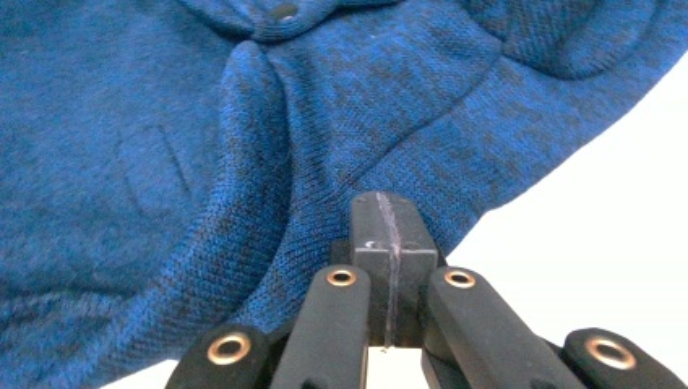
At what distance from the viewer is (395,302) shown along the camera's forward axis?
0.259 ft

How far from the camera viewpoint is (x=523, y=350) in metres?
0.051

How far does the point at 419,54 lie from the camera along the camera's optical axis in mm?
140

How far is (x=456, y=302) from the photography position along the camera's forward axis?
6.3 cm

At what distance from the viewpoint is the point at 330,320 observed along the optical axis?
6.0cm

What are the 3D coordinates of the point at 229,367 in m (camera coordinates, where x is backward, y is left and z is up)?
(-0.052, 0.017, -0.026)

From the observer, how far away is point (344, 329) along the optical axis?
0.189ft

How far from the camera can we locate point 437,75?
0.137 metres

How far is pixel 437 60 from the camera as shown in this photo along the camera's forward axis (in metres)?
0.140

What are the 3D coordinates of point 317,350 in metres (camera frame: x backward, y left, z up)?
(-0.053, 0.004, -0.024)

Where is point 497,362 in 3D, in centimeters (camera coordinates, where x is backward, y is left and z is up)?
(-4.9, -2.2, -2.4)

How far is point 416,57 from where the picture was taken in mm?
139

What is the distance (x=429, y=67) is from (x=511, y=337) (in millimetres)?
111

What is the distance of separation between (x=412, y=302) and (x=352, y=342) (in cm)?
2.7

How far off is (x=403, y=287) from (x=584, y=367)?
35 millimetres
